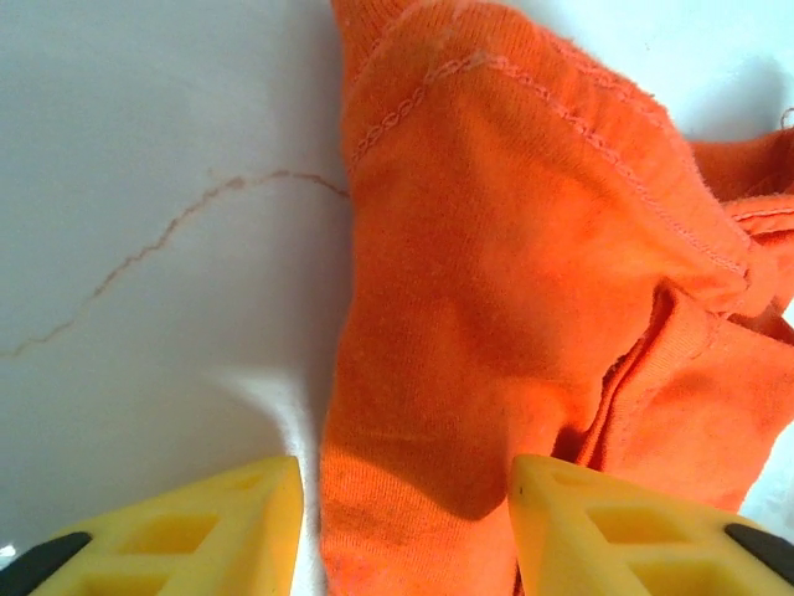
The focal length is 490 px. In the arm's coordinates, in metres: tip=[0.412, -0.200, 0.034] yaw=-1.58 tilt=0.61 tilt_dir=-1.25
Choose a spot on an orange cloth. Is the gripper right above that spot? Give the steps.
Orange cloth: at (563, 298)
Spot straight below the gripper: (405, 478)
Error right in the picture ≈ 0.021 m
Error up in the picture ≈ 0.036 m
Picture right, in the arm's axes = (cos(yaw), sin(yaw)) = (cos(-1.58), sin(-1.58)) = (-0.009, -1.000)
Picture up, in the arm's axes = (-sin(yaw), cos(yaw)) = (1.000, -0.009)
Move = error right × picture right + error up × picture up = 0.021 × (-0.009, -1.000) + 0.036 × (1.000, -0.009) = (0.036, -0.021) m
New position = tip + move = (0.412, -0.200) + (0.036, -0.021) = (0.448, -0.221) m
Length of the move = √(0.036² + (-0.021)²) = 0.042 m
Lined up (within 0.02 m)? 0.042 ≥ 0.02, so no
